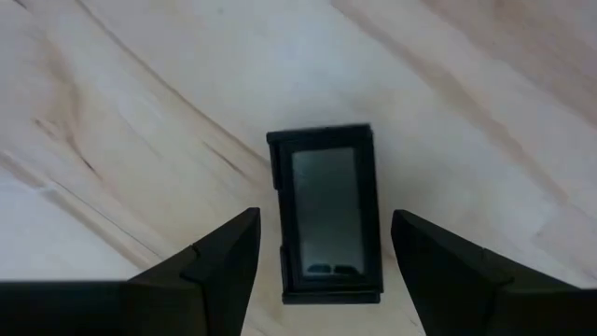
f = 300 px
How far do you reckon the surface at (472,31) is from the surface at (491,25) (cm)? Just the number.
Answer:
0.7
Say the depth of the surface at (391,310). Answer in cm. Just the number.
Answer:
12.5
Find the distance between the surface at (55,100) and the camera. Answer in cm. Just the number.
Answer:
13.2
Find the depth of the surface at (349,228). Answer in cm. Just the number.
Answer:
10.8
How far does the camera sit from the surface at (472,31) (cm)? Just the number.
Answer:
11.1
